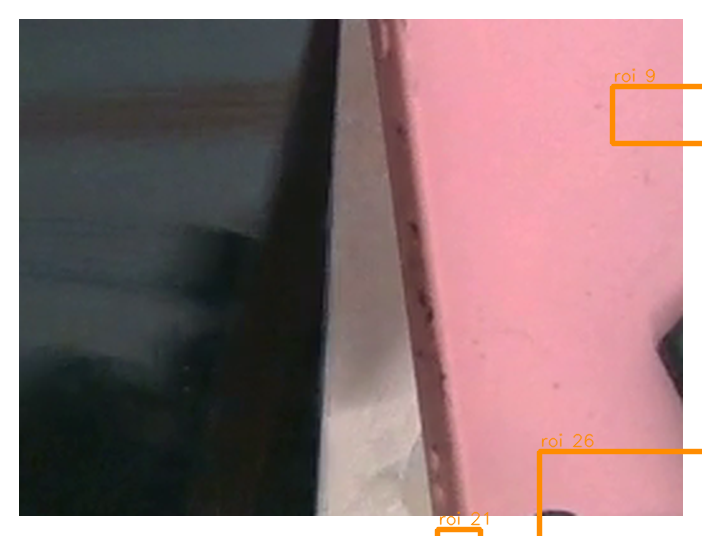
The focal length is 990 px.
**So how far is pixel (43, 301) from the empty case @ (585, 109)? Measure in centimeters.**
9.8cm

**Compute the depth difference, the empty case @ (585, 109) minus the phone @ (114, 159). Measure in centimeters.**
5.4cm

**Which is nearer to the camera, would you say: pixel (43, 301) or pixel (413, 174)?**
pixel (43, 301)

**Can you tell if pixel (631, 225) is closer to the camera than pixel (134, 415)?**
no

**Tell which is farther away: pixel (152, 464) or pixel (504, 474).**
pixel (504, 474)

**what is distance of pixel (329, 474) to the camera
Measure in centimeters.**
16.5cm

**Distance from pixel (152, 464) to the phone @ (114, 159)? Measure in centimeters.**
3.8cm

